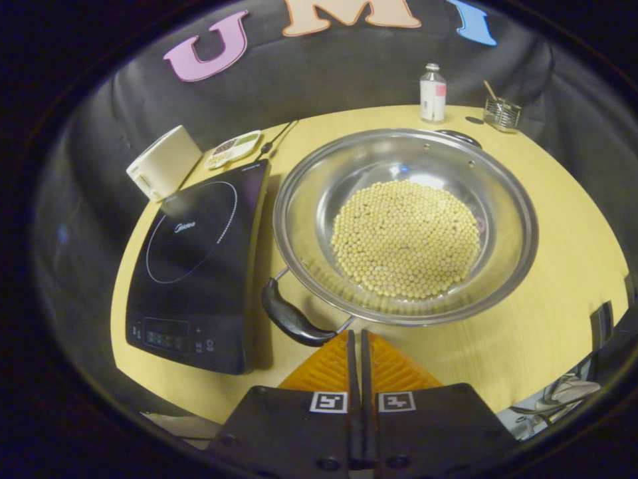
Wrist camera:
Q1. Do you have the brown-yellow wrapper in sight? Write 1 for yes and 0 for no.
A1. 0

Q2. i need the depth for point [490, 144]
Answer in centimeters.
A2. 31.8 centimeters

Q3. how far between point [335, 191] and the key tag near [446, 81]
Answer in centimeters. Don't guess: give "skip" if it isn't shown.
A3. skip

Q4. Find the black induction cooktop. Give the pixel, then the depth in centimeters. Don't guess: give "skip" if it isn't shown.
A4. [194, 253], 25.3 centimeters

